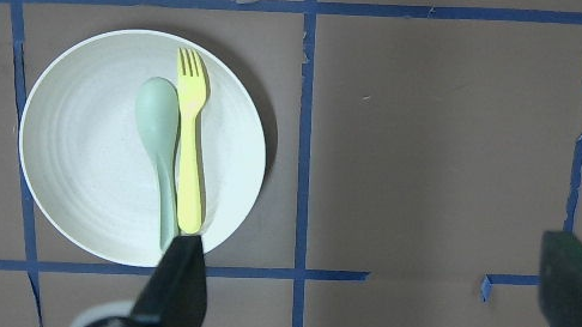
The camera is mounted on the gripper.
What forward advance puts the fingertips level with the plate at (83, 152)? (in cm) 30.5 centimetres
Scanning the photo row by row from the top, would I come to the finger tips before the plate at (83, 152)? no
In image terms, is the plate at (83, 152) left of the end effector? yes
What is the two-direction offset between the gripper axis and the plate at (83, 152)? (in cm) left 22.9 centimetres, then down 6.0 centimetres
